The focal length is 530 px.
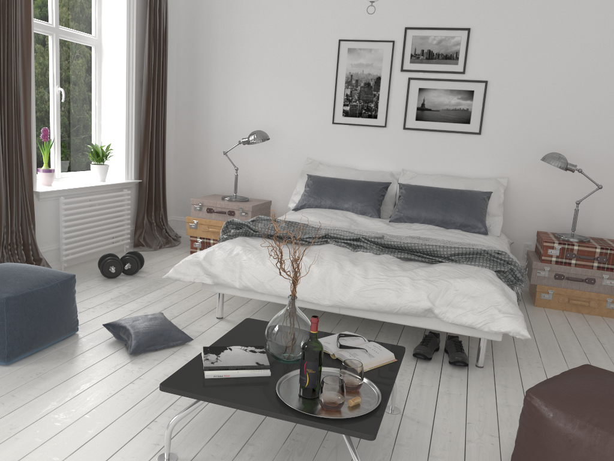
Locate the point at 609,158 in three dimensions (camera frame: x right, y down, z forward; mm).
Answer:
(2653, -628, 4663)

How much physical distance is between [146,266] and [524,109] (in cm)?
367

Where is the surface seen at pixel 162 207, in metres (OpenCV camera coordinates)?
(-1.55, -0.25, 5.71)

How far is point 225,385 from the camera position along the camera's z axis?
6.57 feet

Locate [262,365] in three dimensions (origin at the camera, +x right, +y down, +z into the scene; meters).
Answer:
(-0.17, 0.53, 2.10)

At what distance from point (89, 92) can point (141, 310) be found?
2.52 m

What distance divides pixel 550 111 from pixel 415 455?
12.0 feet

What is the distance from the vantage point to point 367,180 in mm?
4924

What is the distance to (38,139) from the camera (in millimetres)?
4534

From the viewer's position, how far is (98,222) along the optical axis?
469 cm

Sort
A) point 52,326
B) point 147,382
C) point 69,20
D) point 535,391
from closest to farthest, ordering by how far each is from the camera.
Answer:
point 535,391
point 147,382
point 52,326
point 69,20

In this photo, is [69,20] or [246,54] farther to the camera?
[246,54]

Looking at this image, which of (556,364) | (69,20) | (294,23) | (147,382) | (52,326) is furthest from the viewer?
(294,23)

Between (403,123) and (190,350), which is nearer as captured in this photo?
(190,350)

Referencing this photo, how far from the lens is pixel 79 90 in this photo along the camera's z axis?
4.92 metres

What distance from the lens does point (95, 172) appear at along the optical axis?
490cm

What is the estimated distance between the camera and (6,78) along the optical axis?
3.70 metres

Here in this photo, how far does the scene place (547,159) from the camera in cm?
432

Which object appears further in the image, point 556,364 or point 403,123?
point 403,123

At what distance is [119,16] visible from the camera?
16.3 ft

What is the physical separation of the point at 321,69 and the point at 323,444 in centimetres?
397

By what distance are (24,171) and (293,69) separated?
2.73 m

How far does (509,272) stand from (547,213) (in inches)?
78.1
